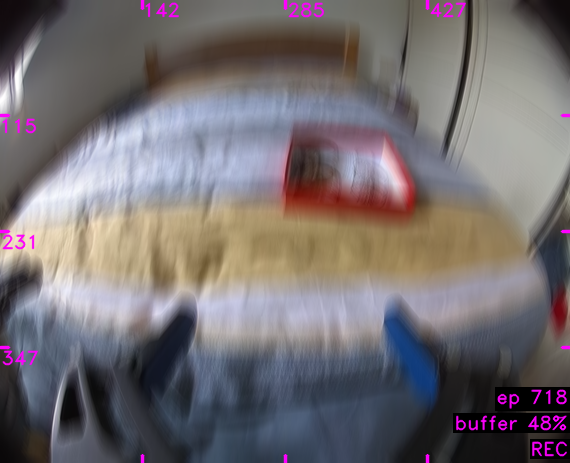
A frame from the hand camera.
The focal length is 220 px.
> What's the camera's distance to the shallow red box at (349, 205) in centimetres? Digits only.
30.8
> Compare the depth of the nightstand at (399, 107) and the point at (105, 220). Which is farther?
nightstand at (399, 107)
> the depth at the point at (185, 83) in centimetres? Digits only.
113.1
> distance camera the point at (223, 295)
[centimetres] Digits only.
22.4
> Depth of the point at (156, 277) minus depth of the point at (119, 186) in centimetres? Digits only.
-14.0
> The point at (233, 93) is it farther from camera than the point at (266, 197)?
Yes
